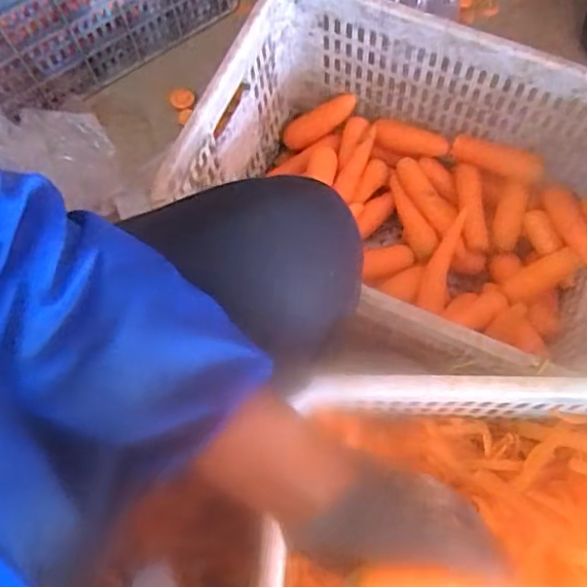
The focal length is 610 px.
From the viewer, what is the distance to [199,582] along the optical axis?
29.96 inches

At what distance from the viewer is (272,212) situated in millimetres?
445

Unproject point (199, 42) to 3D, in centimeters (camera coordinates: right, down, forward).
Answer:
(-15.8, -42.7, 107.2)

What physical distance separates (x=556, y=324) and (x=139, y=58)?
784 mm

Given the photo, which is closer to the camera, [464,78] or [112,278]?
[112,278]

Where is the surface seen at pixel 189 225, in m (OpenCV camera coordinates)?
(-0.074, -0.049, 0.450)

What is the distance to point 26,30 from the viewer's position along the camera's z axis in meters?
0.888

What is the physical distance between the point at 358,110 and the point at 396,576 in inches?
28.55

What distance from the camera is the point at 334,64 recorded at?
0.860m

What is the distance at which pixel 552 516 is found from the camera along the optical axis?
600 millimetres

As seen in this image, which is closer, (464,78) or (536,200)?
(464,78)

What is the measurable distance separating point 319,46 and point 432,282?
35.4cm

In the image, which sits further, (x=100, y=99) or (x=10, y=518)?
(x=100, y=99)

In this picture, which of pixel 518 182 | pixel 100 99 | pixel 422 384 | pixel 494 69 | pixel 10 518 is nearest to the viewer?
pixel 10 518

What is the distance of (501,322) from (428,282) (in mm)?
124

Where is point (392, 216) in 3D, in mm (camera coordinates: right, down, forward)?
(150, -116, 925)

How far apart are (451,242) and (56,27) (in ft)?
2.126

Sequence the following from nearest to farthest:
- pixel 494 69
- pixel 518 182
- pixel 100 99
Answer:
1. pixel 494 69
2. pixel 518 182
3. pixel 100 99

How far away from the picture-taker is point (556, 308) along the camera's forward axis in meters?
0.839

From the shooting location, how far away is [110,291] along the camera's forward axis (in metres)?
0.349

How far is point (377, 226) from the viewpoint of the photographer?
3.071ft

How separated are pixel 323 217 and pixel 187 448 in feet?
0.621

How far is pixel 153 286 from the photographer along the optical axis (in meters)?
0.360
